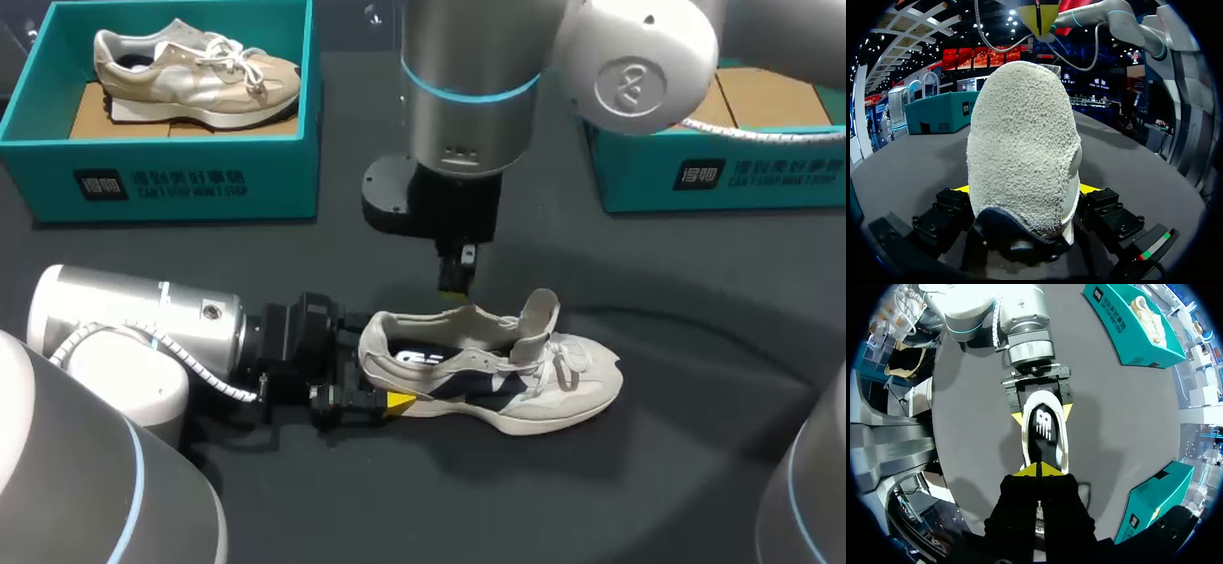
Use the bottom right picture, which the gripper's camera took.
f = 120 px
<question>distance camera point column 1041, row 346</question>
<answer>5.7 inches</answer>
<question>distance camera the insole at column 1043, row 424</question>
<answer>9.7 inches</answer>
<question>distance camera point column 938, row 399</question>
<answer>11.7 inches</answer>
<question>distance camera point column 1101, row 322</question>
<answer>11.4 inches</answer>
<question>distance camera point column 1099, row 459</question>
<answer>11.1 inches</answer>
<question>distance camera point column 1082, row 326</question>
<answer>11.4 inches</answer>
